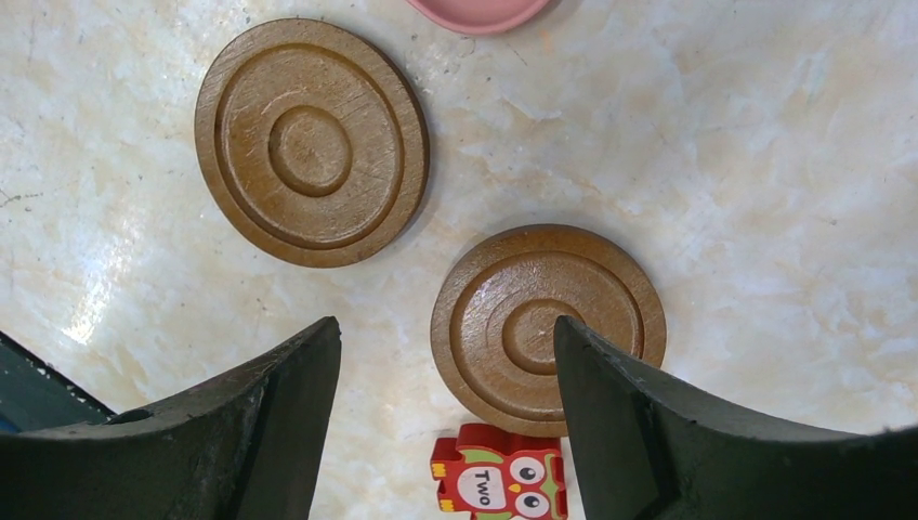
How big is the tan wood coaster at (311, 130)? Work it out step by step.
True span ≈ 11.0 cm
Opposite edges: (221, 52), (400, 231)
Apparent span = sqrt((400 - 221)^2 + (231 - 52)^2) = 253 px
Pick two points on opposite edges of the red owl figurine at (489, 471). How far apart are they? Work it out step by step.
True span ≈ 6.9 cm
Opposite edges: (432, 471), (563, 471)
Apparent span = 563 - 432 = 131 px
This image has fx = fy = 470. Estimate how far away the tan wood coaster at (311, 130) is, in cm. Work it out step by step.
Distance = focal length * true span / apparent span = 470 * 11.0 / 253 = 20.4 cm
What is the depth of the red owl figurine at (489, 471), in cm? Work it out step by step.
Distance = focal length * true span / apparent span = 470 * 6.9 / 131 = 24.8 cm
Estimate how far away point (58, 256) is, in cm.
26.5
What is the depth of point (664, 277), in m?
0.21
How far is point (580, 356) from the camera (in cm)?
11.8
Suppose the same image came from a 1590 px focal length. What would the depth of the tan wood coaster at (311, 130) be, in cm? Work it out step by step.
Distance = focal length * true span / apparent span = 1590 * 11.0 / 253 = 69.1 cm
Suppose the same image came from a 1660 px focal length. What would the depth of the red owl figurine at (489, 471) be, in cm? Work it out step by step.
Distance = focal length * true span / apparent span = 1660 * 6.9 / 131 = 87.4 cm
